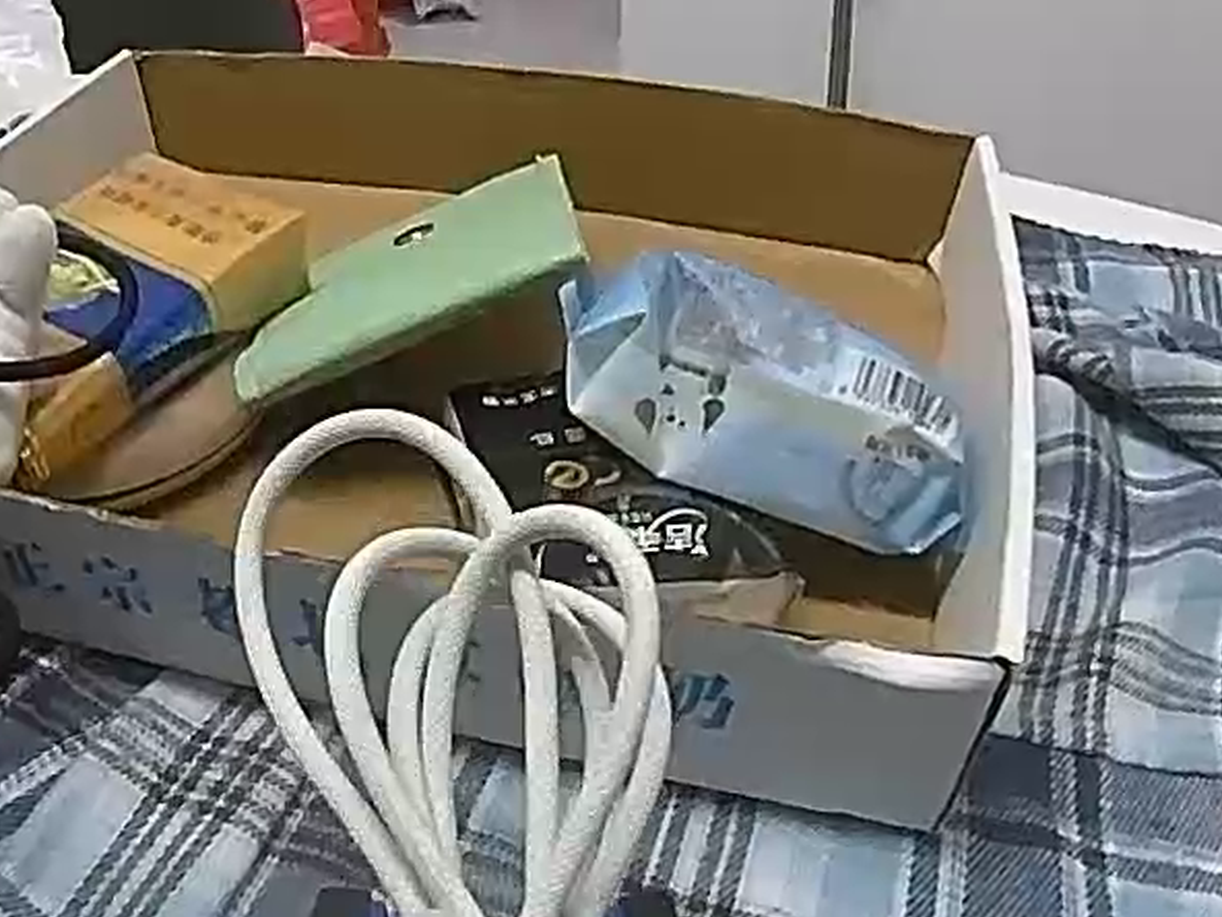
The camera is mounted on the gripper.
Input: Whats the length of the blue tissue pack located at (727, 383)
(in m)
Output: Around 0.072 m, longest side.
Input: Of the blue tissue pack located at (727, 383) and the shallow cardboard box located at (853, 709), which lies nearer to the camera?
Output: Pretty sure it's the shallow cardboard box.
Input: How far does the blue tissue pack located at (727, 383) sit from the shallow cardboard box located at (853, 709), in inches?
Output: Straight line: 2.6 in.
